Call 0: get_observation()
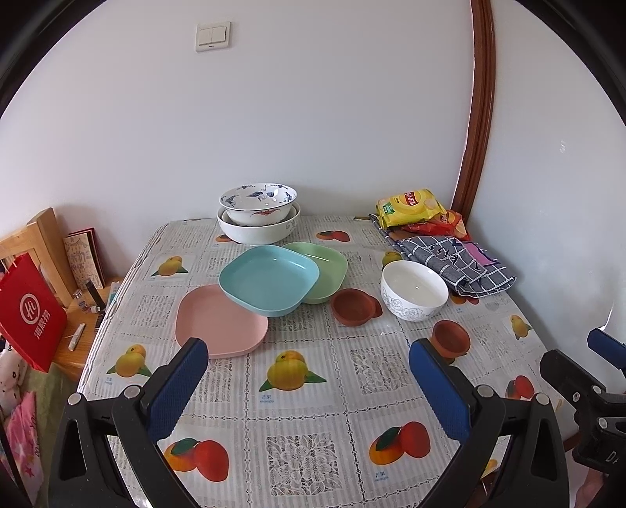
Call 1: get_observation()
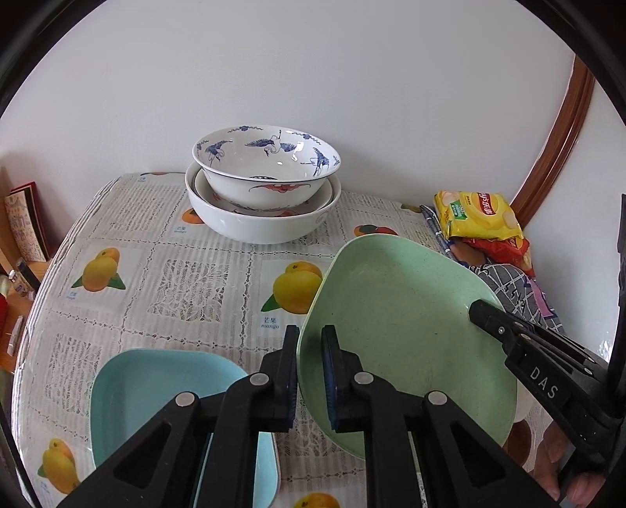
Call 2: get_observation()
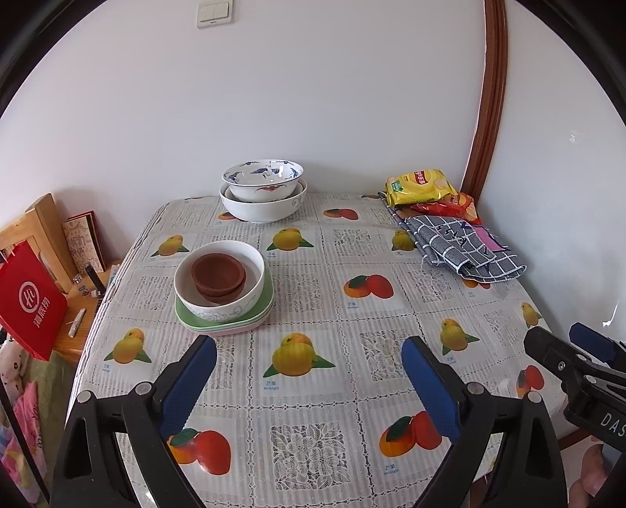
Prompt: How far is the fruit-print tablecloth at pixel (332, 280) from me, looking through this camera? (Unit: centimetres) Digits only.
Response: 39.4

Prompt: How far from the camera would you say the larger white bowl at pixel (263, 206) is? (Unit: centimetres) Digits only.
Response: 44.4

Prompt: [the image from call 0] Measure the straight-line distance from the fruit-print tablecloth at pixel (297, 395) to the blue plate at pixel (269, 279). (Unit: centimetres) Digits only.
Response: 19.4

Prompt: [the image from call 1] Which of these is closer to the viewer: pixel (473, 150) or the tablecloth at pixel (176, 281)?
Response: tablecloth at pixel (176, 281)

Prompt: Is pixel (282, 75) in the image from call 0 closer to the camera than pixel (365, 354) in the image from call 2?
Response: Nope.

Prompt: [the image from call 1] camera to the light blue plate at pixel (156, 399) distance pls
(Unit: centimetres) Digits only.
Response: 14.7

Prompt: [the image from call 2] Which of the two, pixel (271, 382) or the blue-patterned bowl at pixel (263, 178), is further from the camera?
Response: blue-patterned bowl at pixel (263, 178)

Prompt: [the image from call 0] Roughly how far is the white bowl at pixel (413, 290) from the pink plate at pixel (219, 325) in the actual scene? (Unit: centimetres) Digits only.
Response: 33.9

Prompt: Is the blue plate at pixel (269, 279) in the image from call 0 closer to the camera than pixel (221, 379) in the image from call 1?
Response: Nope.

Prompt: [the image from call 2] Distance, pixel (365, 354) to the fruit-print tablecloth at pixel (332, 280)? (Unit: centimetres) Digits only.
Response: 13.9

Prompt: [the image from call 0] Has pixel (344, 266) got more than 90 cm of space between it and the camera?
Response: Nope.

